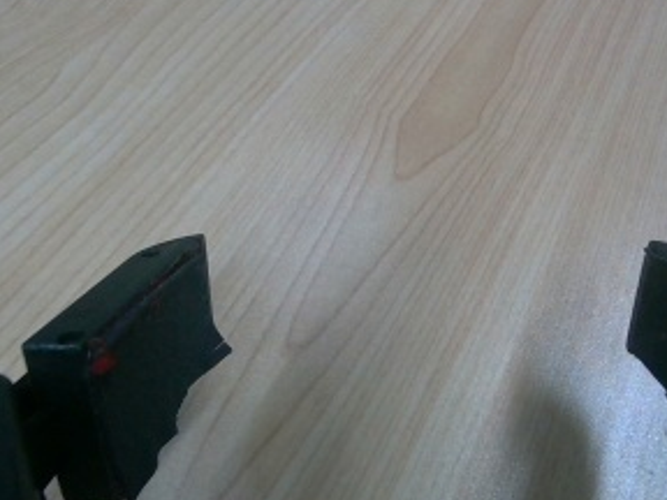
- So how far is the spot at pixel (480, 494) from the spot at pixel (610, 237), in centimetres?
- That's roughly 7.6 centimetres.
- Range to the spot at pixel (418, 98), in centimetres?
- Maybe 16.5 centimetres.
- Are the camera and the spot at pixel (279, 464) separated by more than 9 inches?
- No
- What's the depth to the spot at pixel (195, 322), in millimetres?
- That's 91 millimetres.
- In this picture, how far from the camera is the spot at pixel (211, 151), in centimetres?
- The camera is 15.9 centimetres from the spot at pixel (211, 151).
